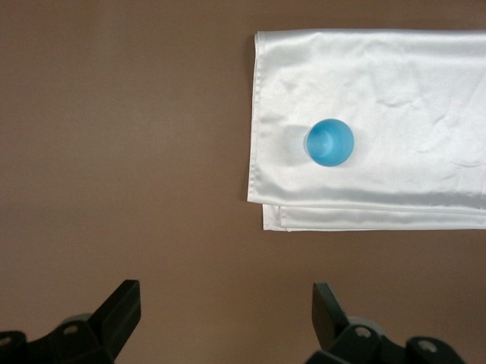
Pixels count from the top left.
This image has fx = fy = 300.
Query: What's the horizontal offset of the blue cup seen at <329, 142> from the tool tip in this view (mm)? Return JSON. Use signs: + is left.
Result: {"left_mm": -139}
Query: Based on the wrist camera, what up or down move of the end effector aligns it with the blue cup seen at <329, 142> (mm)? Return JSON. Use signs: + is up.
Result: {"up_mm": 102}
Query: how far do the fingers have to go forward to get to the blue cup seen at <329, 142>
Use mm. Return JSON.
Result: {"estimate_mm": 298}
